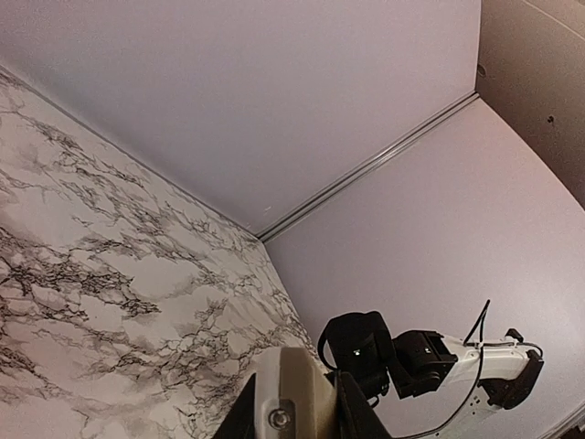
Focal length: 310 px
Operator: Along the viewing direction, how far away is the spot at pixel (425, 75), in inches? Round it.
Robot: about 31 inches
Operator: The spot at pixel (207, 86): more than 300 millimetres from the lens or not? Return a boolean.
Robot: true
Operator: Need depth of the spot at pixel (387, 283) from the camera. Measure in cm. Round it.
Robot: about 86 centimetres
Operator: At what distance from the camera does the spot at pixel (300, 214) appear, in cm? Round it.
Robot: about 103 centimetres
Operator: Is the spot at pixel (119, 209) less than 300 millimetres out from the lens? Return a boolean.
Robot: false
